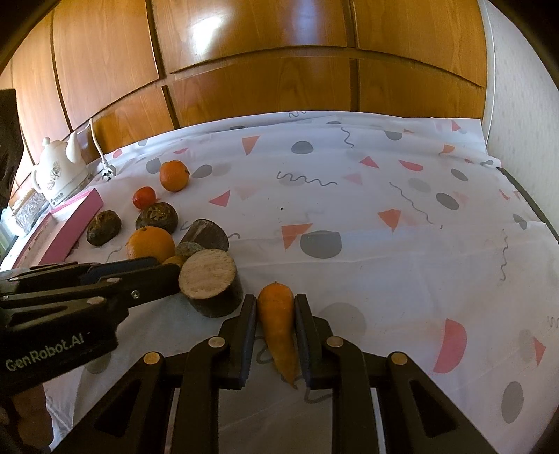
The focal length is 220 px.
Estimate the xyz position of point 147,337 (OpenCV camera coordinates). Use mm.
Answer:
(-81, 60, 112)

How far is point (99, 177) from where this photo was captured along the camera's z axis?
0.384m

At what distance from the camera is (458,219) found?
0.154m

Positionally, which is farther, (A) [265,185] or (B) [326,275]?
(A) [265,185]

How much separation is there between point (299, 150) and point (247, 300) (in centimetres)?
22.6

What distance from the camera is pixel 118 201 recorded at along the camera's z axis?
9.74 inches

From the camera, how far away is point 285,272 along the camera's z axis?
0.140 meters

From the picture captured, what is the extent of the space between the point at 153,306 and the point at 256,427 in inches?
4.07

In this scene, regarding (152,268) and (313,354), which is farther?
(152,268)

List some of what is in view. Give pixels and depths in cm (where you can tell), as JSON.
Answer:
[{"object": "white kettle", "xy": [59, 171]}, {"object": "cut root", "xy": [209, 279], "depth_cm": 11.2}, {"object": "orange carrot", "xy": [277, 324], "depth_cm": 10.2}]

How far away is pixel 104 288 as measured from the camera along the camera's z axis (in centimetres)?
6.7

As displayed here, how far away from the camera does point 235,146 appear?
0.894 ft

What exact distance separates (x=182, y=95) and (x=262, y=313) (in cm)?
46.4

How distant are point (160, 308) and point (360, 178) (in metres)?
0.224

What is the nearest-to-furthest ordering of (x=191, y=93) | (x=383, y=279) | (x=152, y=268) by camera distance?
(x=152, y=268)
(x=383, y=279)
(x=191, y=93)

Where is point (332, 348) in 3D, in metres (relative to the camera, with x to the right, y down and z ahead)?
(0.022, 0.040, 0.072)

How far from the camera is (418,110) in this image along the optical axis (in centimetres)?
32.1

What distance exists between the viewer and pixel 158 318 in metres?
0.122
